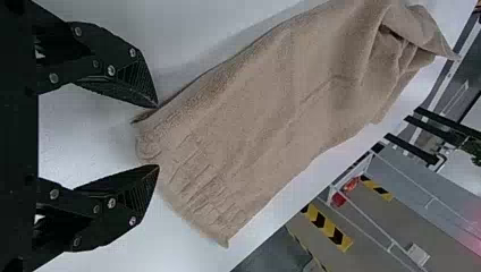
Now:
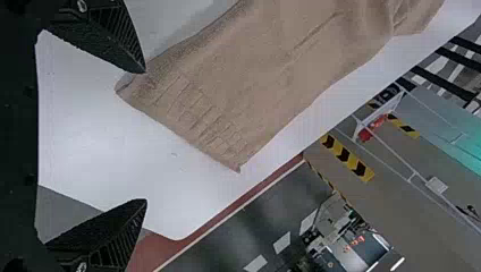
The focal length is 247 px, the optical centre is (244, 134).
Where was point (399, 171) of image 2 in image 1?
[378, 240]
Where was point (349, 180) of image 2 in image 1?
[328, 249]
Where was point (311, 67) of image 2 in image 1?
[239, 172]
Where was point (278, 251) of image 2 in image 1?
out of view
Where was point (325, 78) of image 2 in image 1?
[262, 180]
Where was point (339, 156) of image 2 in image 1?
[315, 222]
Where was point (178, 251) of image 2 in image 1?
out of view
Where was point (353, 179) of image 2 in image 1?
[331, 248]
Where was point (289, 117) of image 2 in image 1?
[221, 228]
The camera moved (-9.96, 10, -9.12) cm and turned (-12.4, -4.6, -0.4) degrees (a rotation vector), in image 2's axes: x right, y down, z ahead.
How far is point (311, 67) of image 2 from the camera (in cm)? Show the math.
In image 1: (239, 172)
Lens distortion: small
With the camera's turn undone = (239, 172) rotated by (12.4, 4.6, 0.4) degrees = (259, 118)
Shift in x = 259 - 311 = -52 px
Pixels from centre = 259 - 244 = 15 px
Depth = (focal length × move right - pixels from centre × move ahead) / shift = (247 × (-9.96) - 15 × (-9.12)) / (-52) = (-2460.12 - (-136.8)) / (-52) = -2323.32 / (-52) = 44.7 cm
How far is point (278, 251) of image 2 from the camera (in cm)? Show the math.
In image 1: out of view, so can't triangulate
Depth ≈ 714.6 cm
